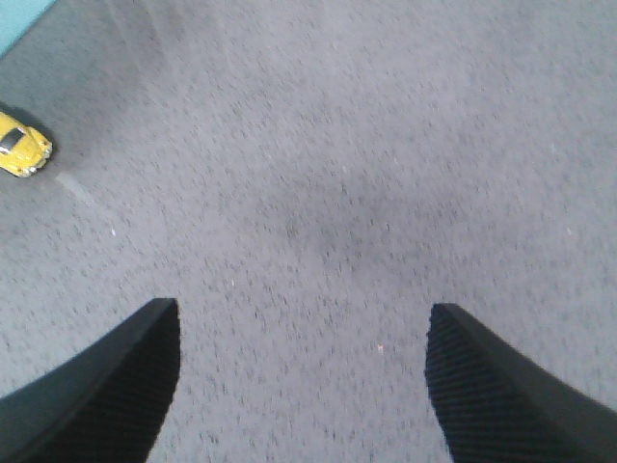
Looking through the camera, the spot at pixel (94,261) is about 40.3 centimeters away.
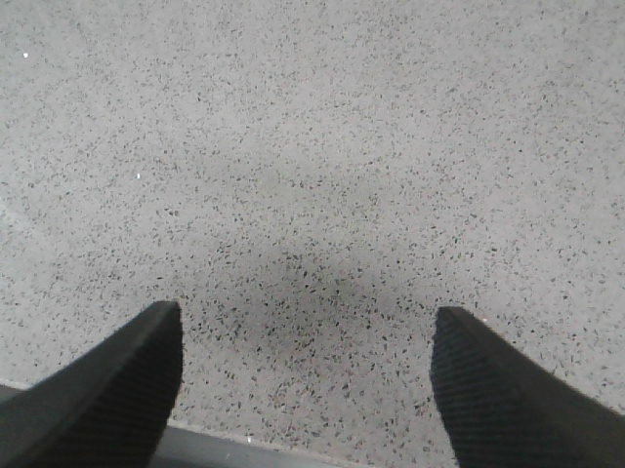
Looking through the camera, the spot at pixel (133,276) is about 28.9 centimeters away.
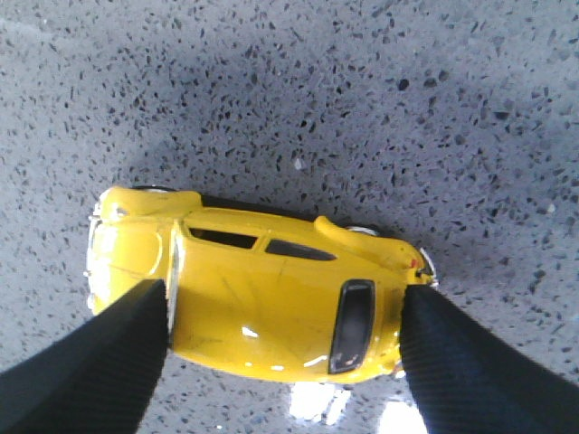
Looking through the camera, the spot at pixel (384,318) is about 11.3 centimeters away.
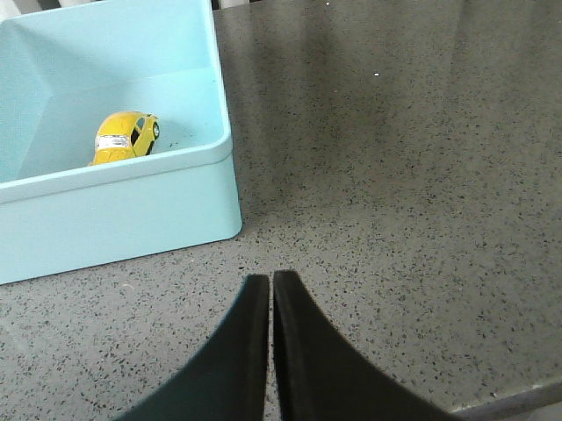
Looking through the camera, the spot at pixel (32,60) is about 51.5 centimeters away.
